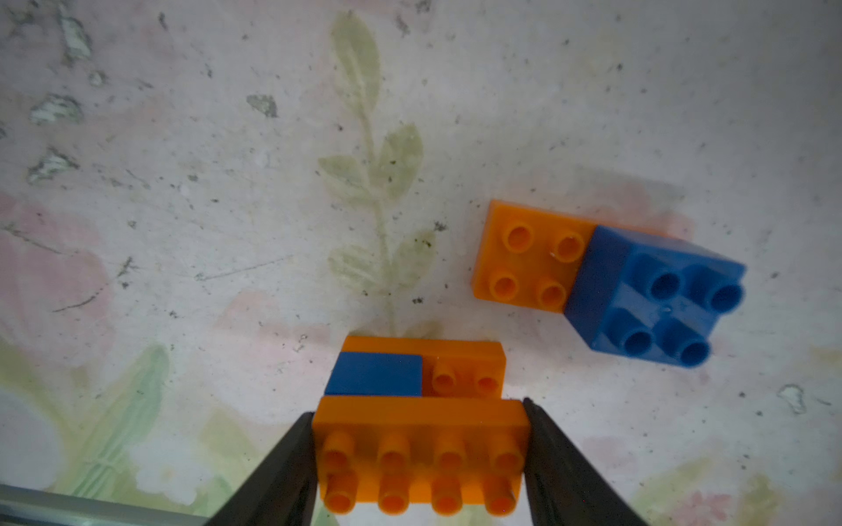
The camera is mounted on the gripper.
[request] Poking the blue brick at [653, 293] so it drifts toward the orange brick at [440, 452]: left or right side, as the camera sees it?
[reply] right
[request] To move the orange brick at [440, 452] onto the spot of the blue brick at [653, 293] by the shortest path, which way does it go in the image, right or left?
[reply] right
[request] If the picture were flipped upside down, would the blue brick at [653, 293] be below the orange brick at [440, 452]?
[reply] yes
